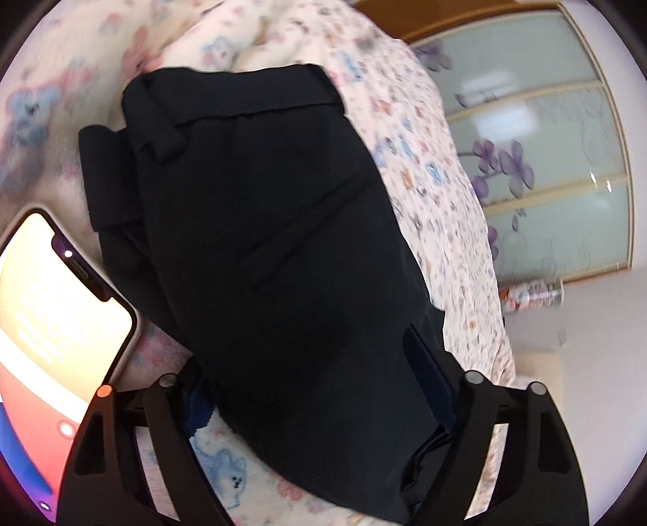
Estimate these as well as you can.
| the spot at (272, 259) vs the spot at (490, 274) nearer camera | the spot at (272, 259) |
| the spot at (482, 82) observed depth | 125 centimeters |
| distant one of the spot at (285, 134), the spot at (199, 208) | the spot at (285, 134) |
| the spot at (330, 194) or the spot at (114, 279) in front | the spot at (114, 279) |
